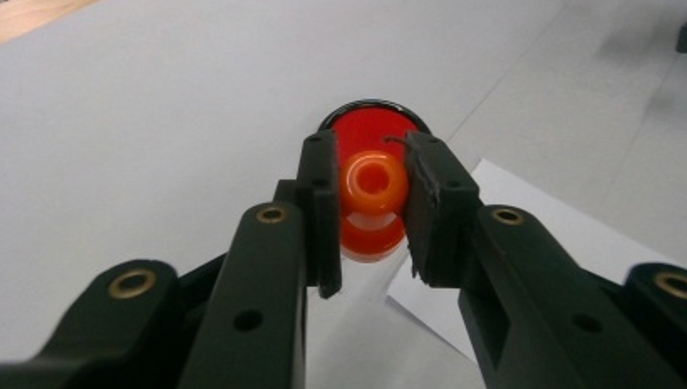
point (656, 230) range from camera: 7.7 in.
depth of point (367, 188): 4.2 in.
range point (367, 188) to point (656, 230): 7.3 in.
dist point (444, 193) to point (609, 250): 6.2 in.
